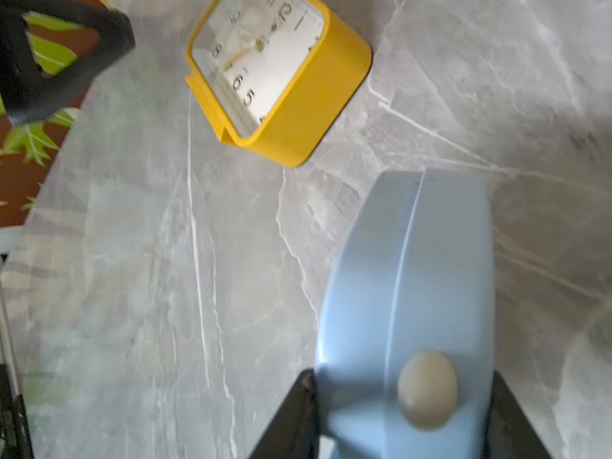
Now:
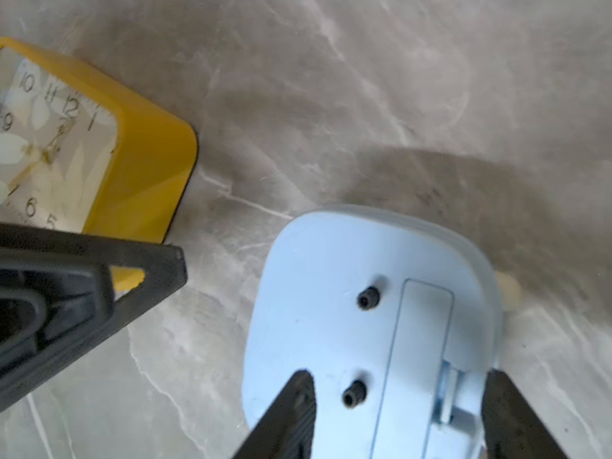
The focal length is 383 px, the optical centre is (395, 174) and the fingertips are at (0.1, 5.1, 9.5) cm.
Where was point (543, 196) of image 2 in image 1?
out of view
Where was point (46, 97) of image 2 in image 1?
[267, 1]
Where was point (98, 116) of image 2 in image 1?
[305, 19]
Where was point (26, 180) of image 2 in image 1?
[239, 62]
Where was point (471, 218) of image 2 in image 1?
out of view
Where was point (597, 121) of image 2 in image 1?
out of view
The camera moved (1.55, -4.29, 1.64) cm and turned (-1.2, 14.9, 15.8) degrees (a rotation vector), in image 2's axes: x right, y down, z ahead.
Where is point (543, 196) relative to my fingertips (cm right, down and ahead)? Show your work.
In image 1: out of view, so can't triangulate
Depth ~ 15.3 cm
Right of the camera = (x - centre x) * depth / focal length = (543 - 395) * 15.3 / 383 = 5.9 cm
Down from the camera = (y - centre y) * depth / focal length = (196 - 174) * 15.3 / 383 = 0.9 cm
From the fingertips = (right, down, depth) - fingertips = (5.9, 0.9, 15.3) - (0.1, 5.1, 9.5) = (5.8, -4.2, 5.8) cm
Would closing now pinch that exact spot? no
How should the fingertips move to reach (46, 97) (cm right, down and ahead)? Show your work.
In image 1: (267, 1)
Lens distortion: small, but non-square pixels can throw off triangulation
Depth ~ 22.8 cm
Right of the camera ~ -20.9 cm
Down from the camera ~ -4.3 cm
From the fingertips = (right, down, depth) - fingertips = (-20.9, -4.3, 22.8) - (0.1, 5.1, 9.5) = (-21.0, -9.4, 13.3) cm
Would closing now pinch that exact spot? no
